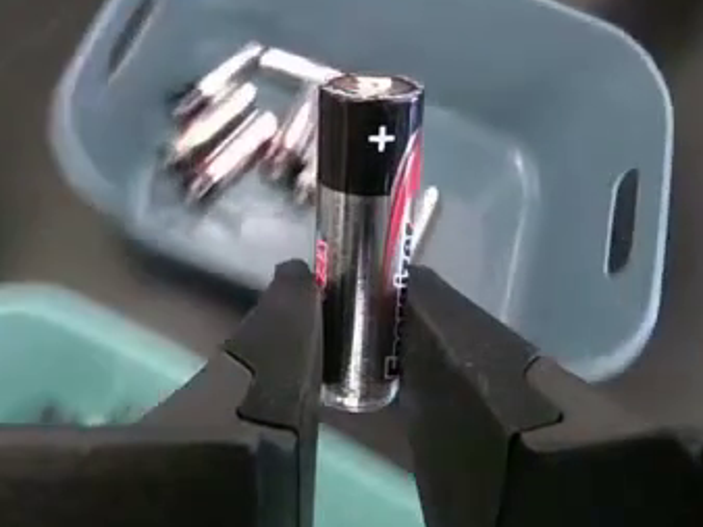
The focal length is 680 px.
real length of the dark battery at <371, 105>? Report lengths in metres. around 0.05 meters
